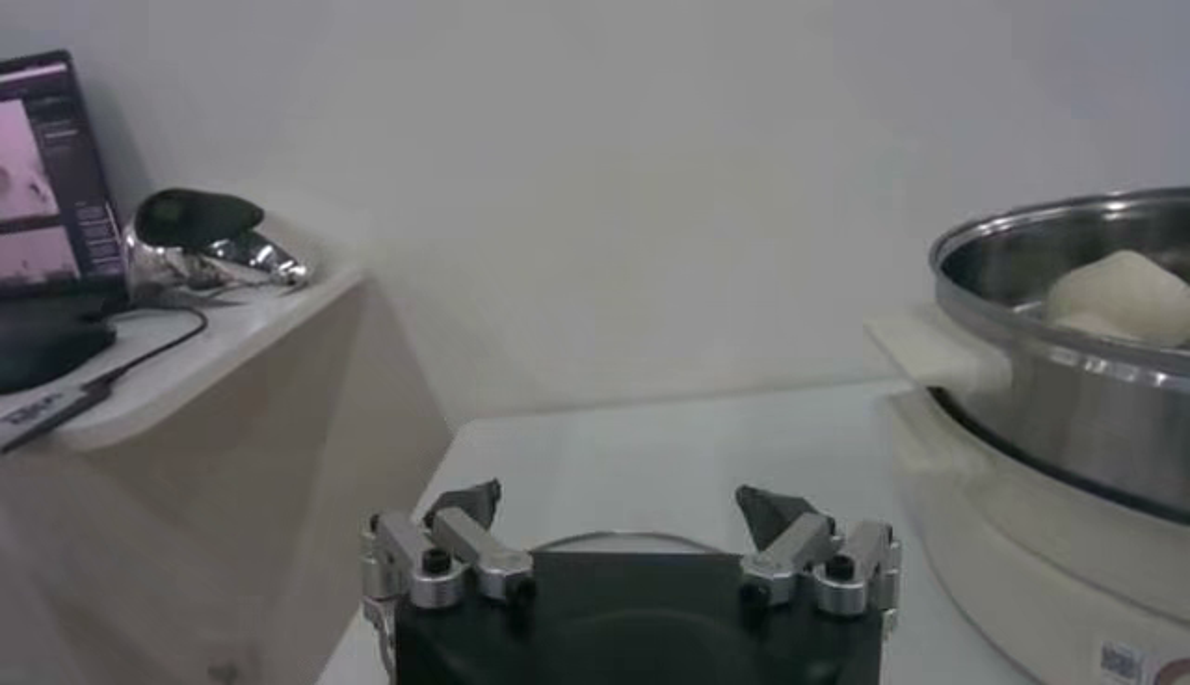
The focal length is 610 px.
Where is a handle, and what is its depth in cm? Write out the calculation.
Pixel: (936, 352)
Edges: (884, 316), (991, 390)
Size in pixels = sqrt((991 - 884)^2 + (390 - 316)^2) = 130 px
Actual size ≈ 7.2 cm
Distance from the camera = focal length * actual size / size in pixels = 610 * 7.2 / 130 = 33.8 cm
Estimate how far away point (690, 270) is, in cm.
64.0
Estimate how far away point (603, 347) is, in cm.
68.7
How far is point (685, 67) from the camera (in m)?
0.56
